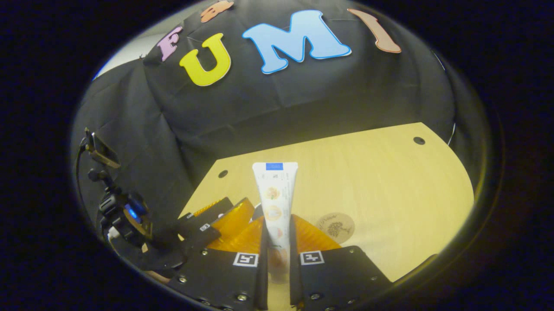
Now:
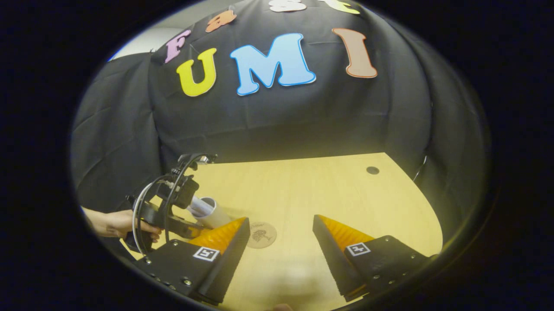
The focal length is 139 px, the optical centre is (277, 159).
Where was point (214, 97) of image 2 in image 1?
[234, 81]
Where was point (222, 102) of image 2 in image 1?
[245, 85]
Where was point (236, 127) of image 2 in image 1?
[269, 110]
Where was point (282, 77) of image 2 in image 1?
[313, 50]
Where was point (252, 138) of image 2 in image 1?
[289, 119]
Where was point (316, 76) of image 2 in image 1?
[350, 49]
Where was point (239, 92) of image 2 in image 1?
[265, 71]
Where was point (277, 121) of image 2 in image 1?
[316, 98]
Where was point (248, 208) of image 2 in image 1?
[309, 199]
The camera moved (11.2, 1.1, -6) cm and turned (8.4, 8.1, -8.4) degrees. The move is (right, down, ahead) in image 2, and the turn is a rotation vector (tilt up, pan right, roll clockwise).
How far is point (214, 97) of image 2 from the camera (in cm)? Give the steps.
In image 1: (234, 81)
Lens distortion: too large to triangulate
Depth by eye ≈ 58.9 cm
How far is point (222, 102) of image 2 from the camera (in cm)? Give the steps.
In image 1: (245, 85)
Lens distortion: too large to triangulate
Depth by eye ≈ 59.5 cm
